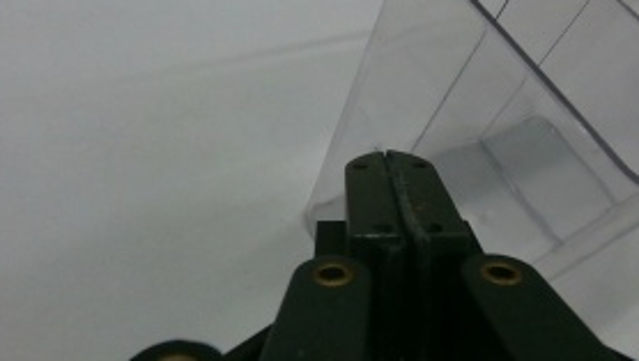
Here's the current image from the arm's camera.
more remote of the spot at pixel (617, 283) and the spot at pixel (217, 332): the spot at pixel (617, 283)
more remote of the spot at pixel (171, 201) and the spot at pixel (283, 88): the spot at pixel (283, 88)
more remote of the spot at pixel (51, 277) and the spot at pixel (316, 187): the spot at pixel (316, 187)
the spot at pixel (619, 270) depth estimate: 18 cm
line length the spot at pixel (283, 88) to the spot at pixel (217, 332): 10 cm
